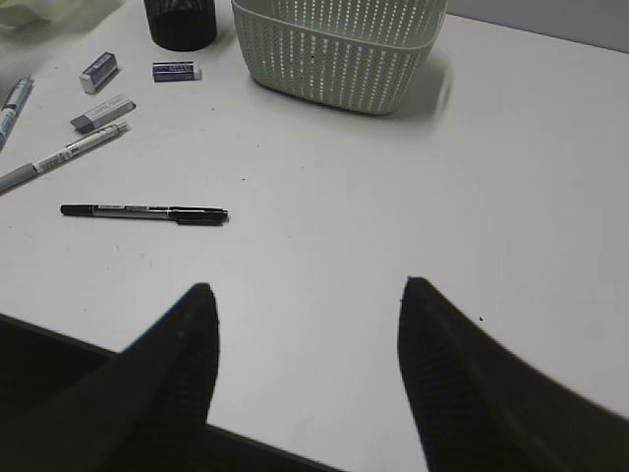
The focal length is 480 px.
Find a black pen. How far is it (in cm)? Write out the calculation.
Position in the image: (143, 211)
Endpoints: (61, 212), (228, 217)
Size in pixels = sqrt((228 - 61)^2 + (217 - 212)^2) = 167 px
Physical size: about 13.7 cm
Distance from the camera = focal length * physical size / size in pixels = 480 * 13.7 / 167 = 39.4 cm
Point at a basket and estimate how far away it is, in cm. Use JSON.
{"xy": [333, 49], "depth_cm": 45.0}
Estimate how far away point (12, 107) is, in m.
0.465
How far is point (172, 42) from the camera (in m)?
0.549
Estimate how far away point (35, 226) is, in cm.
39.7
